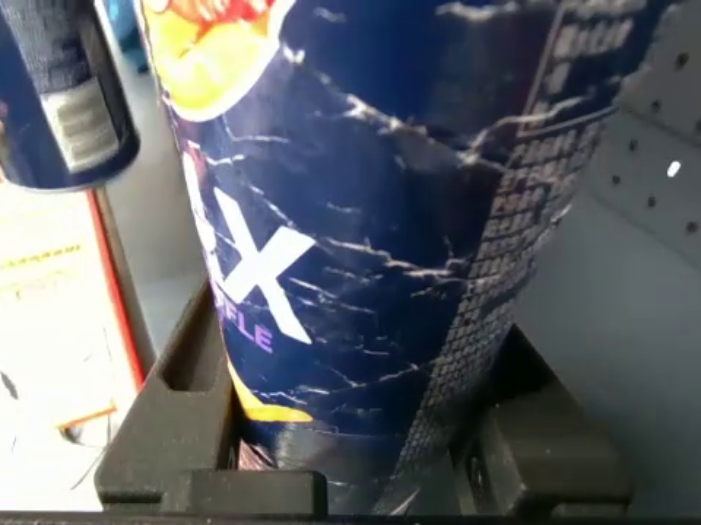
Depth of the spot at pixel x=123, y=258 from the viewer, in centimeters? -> approx. 29.5 centimeters
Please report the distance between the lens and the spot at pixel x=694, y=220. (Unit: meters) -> approx. 0.285 meters
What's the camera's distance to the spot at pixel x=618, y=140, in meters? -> approx. 0.306 meters
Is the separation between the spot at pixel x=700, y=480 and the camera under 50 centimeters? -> yes
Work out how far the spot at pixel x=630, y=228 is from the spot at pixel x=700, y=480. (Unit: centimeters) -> approx. 15.2 centimeters
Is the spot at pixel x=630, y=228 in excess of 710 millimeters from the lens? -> no
